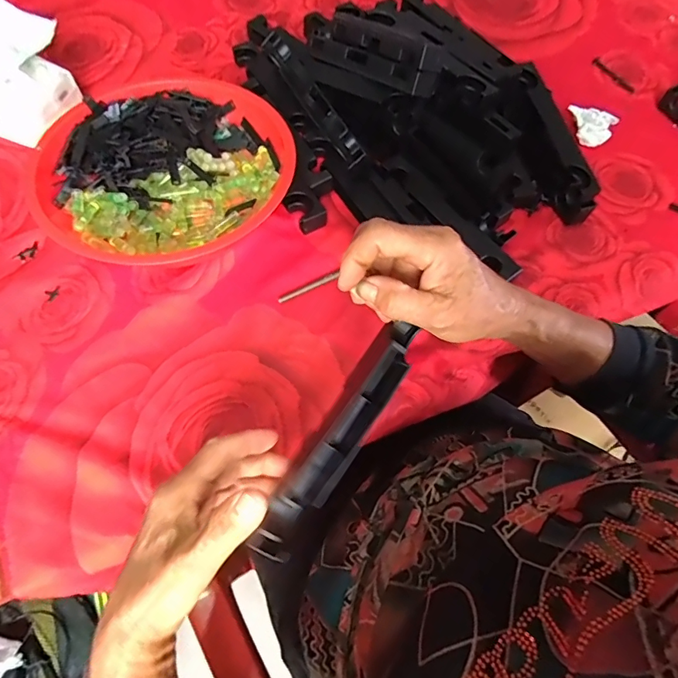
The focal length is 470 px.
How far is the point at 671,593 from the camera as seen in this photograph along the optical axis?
0.195 meters

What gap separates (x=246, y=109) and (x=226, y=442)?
38.7 cm

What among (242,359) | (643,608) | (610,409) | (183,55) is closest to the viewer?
(643,608)

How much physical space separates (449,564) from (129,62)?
0.732 metres

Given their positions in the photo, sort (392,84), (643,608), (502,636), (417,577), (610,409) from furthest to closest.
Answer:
1. (392,84)
2. (610,409)
3. (417,577)
4. (502,636)
5. (643,608)

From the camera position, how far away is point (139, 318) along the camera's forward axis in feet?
1.492

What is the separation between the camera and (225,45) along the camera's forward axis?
2.157 feet

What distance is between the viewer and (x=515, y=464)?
1.148ft

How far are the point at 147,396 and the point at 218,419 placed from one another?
70 mm

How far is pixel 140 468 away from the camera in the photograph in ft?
1.284

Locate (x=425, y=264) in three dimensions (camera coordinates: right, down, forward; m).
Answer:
(0.052, -0.045, 0.278)

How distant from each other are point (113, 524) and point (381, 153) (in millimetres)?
475

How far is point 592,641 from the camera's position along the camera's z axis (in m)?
0.190

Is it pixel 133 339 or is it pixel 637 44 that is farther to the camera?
pixel 637 44

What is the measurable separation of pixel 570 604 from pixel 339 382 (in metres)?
0.256

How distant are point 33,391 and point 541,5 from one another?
0.908 metres

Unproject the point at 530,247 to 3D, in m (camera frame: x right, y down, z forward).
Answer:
(0.219, -0.104, 0.534)

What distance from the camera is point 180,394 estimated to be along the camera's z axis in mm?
424

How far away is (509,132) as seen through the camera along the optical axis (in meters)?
0.541

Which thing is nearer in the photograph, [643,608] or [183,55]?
[643,608]

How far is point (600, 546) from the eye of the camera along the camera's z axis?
22.8 cm

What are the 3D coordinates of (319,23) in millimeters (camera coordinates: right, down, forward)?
(-27, -452, 666)

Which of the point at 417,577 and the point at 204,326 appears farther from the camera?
the point at 204,326
